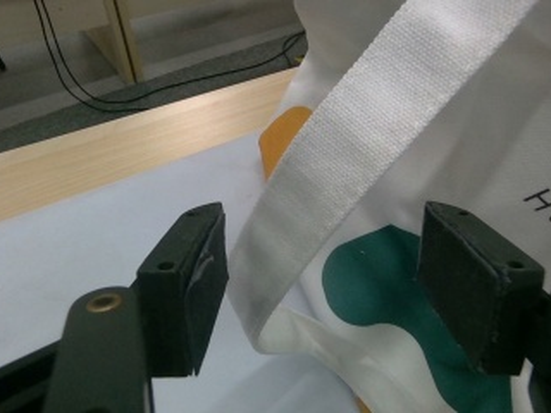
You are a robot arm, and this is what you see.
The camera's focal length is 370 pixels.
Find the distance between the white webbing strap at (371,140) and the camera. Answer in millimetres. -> 72
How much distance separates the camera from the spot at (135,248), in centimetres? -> 26.5
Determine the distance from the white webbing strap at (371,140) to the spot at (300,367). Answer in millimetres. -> 184
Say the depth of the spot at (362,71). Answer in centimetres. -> 7.5
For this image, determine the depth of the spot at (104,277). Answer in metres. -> 0.251
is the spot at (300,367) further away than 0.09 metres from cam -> Yep.
